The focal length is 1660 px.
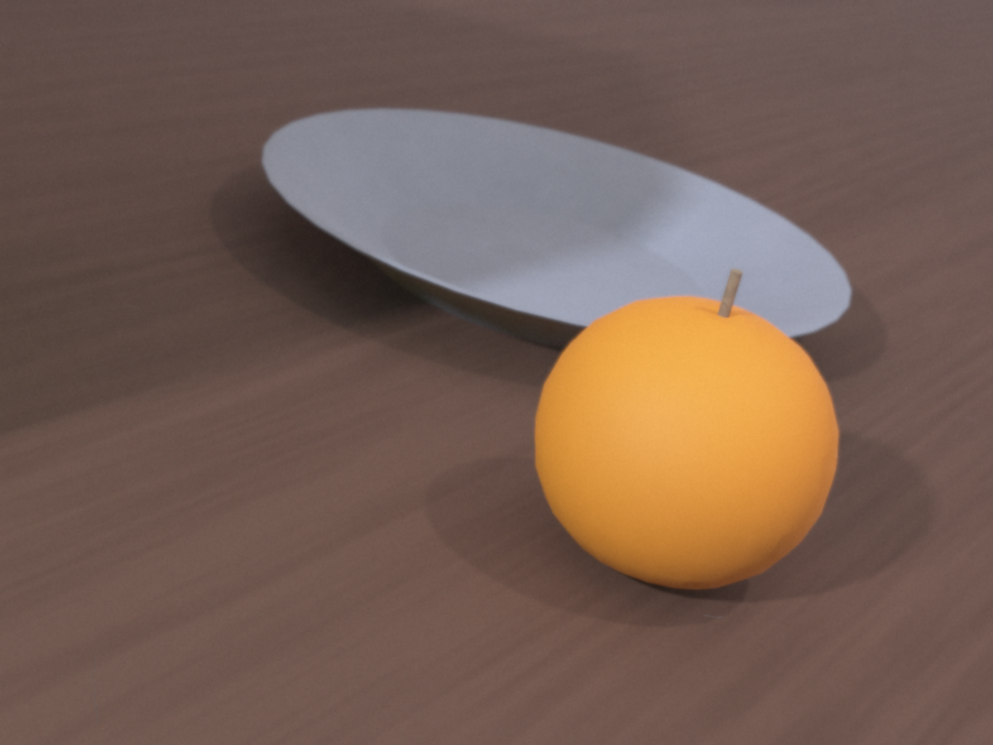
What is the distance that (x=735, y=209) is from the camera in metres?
0.570

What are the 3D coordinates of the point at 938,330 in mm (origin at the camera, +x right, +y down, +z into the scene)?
(150, -14, 564)

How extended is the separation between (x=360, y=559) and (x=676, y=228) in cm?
25.6

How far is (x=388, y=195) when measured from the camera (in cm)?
53.9

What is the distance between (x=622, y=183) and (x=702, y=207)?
30 millimetres

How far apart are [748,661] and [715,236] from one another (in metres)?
0.244

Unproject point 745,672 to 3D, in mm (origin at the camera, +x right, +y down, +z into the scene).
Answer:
(51, 61, 338)

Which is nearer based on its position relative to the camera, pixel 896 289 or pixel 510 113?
pixel 896 289

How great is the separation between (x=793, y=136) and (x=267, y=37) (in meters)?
0.247

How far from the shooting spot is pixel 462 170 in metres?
0.571

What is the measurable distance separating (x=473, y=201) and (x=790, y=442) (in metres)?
0.249

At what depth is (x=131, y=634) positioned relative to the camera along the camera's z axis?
30.1 centimetres

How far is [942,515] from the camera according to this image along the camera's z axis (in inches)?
16.88

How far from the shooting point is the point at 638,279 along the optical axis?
529 mm

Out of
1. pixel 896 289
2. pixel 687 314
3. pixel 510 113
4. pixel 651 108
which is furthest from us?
pixel 651 108

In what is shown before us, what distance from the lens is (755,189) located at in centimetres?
67.4

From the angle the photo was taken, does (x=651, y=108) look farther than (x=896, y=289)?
Yes

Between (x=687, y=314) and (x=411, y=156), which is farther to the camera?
(x=411, y=156)

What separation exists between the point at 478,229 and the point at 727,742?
257 mm

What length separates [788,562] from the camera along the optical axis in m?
0.385

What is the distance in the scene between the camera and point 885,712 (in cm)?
33.6

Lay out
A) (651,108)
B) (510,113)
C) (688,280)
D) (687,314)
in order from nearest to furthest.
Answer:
(687,314) → (688,280) → (510,113) → (651,108)

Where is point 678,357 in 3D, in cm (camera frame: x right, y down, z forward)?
(3.7, -0.3, 33.4)
